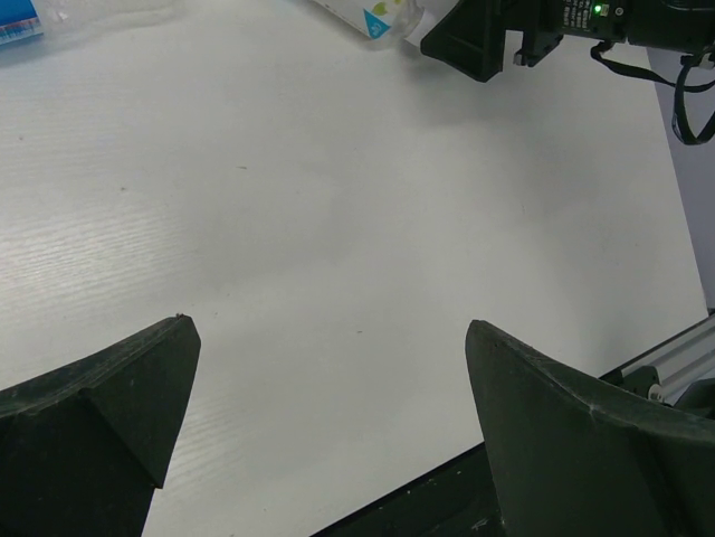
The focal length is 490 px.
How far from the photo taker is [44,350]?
0.32 meters

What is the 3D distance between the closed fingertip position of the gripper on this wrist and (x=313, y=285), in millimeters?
262

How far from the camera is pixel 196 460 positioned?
355mm

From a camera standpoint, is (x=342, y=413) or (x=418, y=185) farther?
(x=418, y=185)

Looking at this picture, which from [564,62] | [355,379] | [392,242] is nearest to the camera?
[355,379]

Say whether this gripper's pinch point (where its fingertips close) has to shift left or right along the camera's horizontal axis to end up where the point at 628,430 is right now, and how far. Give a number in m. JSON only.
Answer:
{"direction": "right", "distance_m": 0.046}

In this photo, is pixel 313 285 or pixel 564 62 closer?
pixel 313 285

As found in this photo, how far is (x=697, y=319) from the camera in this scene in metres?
0.67

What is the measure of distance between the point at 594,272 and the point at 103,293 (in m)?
0.52

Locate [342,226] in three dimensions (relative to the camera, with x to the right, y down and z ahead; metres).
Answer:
(-0.014, -0.037, 0.427)

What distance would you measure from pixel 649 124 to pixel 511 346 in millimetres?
682

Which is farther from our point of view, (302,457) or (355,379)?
(355,379)

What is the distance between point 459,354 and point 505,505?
0.37 meters

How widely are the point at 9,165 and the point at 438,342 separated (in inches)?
14.60

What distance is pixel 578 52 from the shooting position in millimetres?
597

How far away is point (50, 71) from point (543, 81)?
494 millimetres

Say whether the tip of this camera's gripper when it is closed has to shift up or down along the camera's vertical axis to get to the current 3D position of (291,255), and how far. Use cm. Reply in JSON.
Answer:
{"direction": "up", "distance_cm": 2.9}

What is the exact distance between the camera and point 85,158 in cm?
33.7

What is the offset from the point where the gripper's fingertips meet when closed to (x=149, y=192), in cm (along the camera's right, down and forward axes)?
(-14.6, -7.4, 20.6)

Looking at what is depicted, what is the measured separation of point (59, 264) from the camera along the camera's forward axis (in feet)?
1.06

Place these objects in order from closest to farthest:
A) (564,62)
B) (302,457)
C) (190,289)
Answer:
1. (190,289)
2. (302,457)
3. (564,62)

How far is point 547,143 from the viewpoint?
558mm

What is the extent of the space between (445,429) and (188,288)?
270mm

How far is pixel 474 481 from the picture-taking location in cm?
47.1

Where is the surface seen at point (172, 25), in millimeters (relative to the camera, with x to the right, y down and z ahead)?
(-144, -189, 373)

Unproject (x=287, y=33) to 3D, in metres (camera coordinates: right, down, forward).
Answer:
(-0.061, -0.203, 0.418)

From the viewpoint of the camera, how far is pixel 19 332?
0.31m
